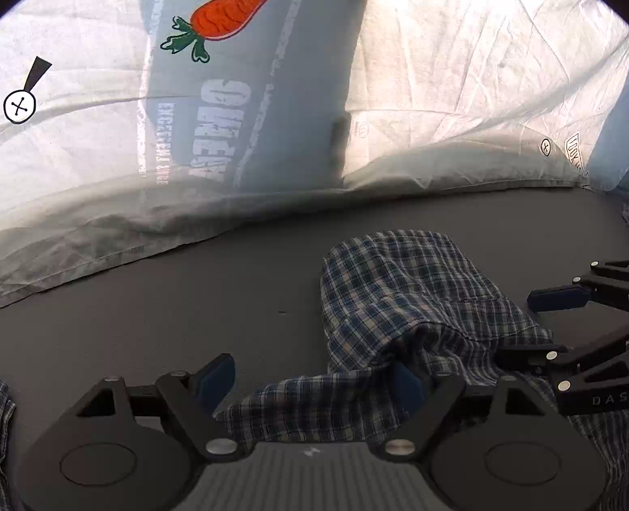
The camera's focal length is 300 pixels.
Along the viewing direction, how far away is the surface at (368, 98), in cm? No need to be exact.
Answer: 21 centimeters.
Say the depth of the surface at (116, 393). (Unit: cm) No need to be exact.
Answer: 7 centimeters.
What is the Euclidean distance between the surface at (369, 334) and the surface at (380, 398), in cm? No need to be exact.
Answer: 3 centimeters.
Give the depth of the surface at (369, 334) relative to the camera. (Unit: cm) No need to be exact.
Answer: 13 centimeters.
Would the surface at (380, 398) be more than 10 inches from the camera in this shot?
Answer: No.
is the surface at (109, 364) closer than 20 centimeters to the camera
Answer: Yes.
